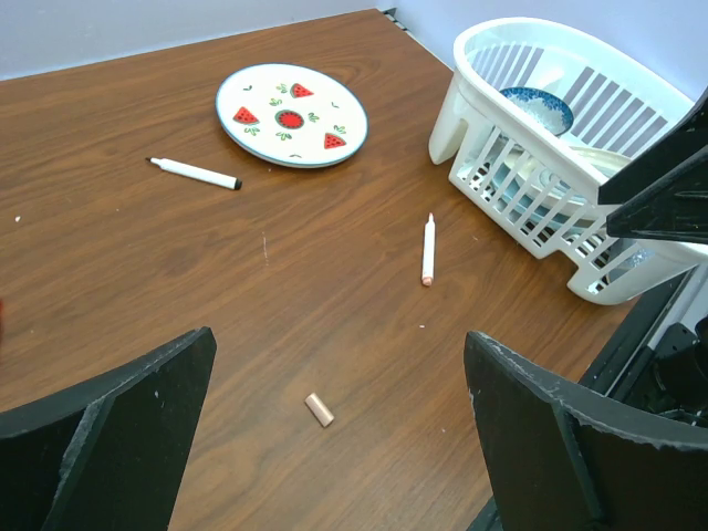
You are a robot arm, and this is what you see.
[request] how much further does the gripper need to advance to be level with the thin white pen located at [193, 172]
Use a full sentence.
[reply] The fingertips would come level with the thin white pen located at [193, 172] after a forward move of 336 mm.
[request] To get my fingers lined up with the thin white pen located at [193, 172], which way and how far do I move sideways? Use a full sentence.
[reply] The horizontal offset in the image from the tool tip to the thin white pen located at [193, 172] is 184 mm left.
